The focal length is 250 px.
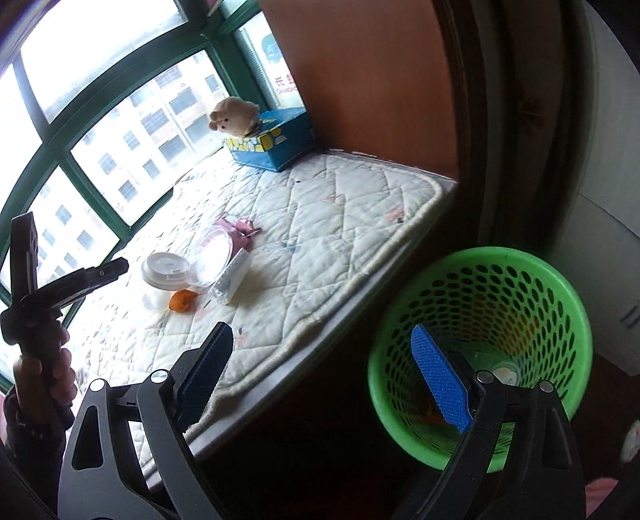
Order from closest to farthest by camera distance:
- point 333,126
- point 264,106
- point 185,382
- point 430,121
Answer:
point 185,382 < point 430,121 < point 333,126 < point 264,106

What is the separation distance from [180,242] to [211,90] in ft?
1.945

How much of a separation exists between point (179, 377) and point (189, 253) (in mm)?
406

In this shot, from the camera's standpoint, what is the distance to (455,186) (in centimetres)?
29.6

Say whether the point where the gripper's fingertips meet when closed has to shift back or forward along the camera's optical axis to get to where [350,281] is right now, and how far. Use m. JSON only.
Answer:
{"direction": "forward", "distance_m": 0.127}

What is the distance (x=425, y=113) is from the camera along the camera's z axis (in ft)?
0.833

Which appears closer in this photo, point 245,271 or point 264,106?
point 245,271

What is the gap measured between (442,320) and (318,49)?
47.4cm

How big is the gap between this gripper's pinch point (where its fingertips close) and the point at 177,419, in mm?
89

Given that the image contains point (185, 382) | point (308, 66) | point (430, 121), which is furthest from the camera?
point (308, 66)

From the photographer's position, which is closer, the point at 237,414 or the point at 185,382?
the point at 185,382

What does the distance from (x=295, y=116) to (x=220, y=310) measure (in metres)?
0.387

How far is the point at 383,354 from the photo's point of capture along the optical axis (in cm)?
26.2

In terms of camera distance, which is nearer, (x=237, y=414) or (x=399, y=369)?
(x=237, y=414)

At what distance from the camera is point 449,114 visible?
0.229 m

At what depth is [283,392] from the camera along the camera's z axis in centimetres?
22.0

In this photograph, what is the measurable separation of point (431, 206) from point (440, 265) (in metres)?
0.081

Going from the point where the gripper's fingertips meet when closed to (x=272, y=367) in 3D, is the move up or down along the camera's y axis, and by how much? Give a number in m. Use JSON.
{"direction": "down", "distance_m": 0.074}

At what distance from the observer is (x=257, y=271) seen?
31.6 centimetres

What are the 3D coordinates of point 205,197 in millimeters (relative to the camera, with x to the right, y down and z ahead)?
(-291, -154, 557)

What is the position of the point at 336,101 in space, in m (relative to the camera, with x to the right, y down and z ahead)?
(0.024, -0.261, 0.349)

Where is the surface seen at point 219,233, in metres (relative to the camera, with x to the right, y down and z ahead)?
(-0.162, -0.039, 0.367)

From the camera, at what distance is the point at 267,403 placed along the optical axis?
0.697ft

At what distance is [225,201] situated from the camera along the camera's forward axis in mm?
489

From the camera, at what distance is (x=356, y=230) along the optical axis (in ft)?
0.976

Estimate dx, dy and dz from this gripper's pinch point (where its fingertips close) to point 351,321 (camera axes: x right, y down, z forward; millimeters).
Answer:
(29, 28, 117)

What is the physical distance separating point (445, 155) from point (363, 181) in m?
0.129
